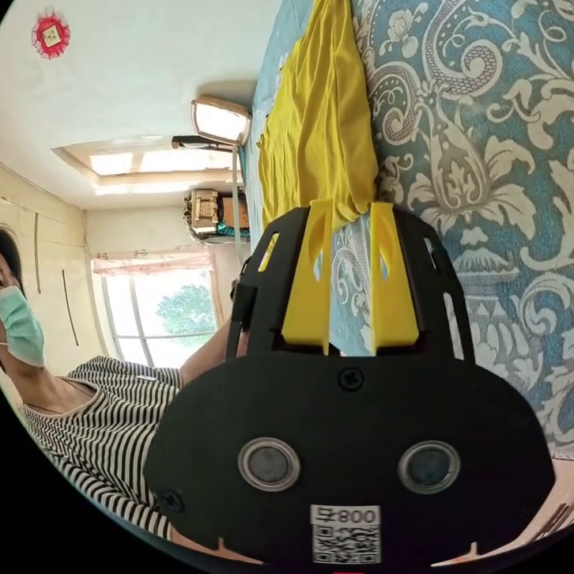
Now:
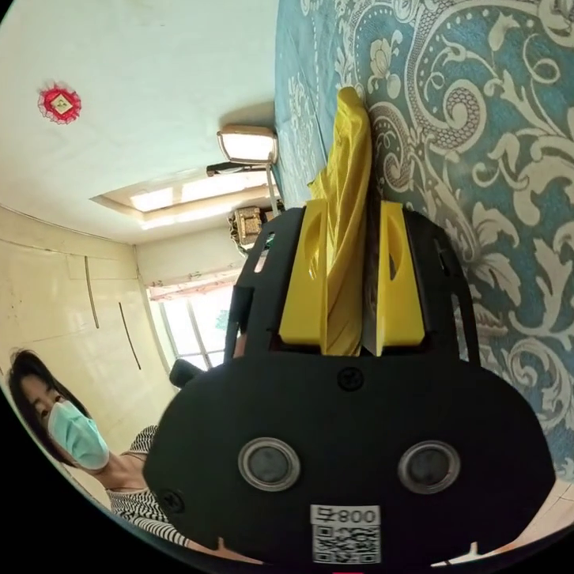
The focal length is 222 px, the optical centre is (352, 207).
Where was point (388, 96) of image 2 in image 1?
[402, 56]
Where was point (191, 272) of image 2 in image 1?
[138, 249]
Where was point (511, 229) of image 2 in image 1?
[527, 155]
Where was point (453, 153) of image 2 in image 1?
[467, 98]
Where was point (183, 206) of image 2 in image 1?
[140, 176]
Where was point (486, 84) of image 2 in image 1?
[504, 43]
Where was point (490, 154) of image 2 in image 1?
[505, 96]
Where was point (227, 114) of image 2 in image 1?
[206, 84]
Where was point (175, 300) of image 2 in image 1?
[118, 276]
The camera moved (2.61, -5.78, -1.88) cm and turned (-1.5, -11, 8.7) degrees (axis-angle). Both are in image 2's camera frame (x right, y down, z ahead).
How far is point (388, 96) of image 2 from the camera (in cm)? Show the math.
In image 1: (402, 56)
Lens distortion: too large to triangulate
Depth ≈ 18.9 cm
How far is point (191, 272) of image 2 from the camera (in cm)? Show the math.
In image 1: (138, 249)
Lens distortion: too large to triangulate
Depth ≈ 337.2 cm
